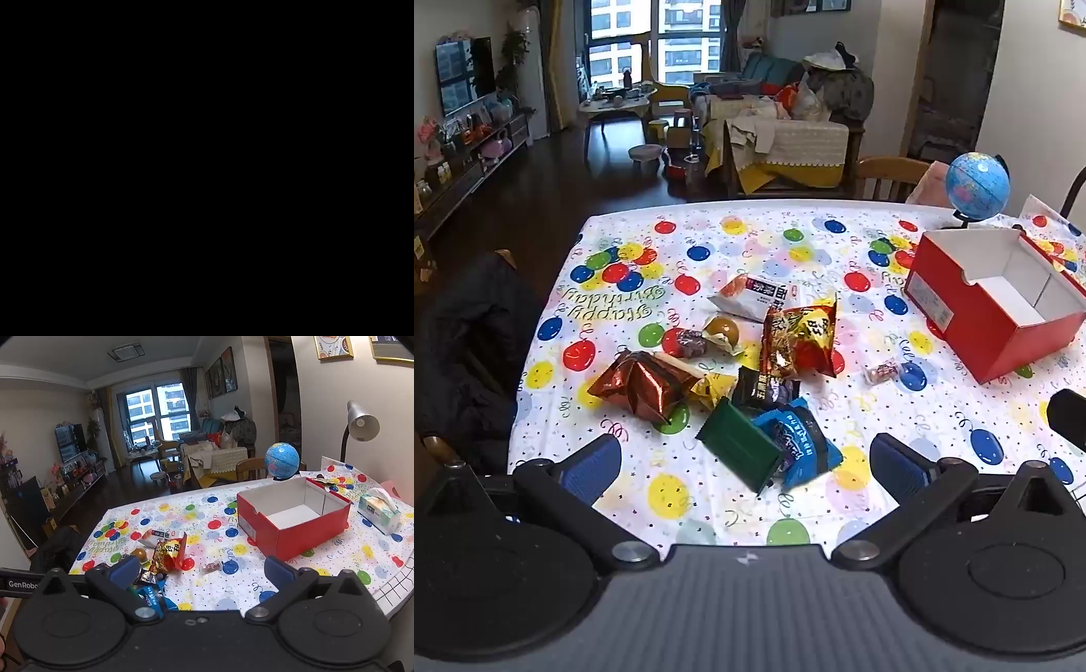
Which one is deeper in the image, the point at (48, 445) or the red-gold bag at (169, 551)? the point at (48, 445)
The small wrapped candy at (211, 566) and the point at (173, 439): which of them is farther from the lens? the point at (173, 439)
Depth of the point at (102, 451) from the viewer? around 13.6 feet
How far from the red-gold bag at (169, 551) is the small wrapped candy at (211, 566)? around 0.3 feet
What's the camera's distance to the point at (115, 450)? around 14.3 feet
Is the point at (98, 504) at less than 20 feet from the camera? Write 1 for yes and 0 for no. 1
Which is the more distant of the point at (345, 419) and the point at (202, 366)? the point at (202, 366)
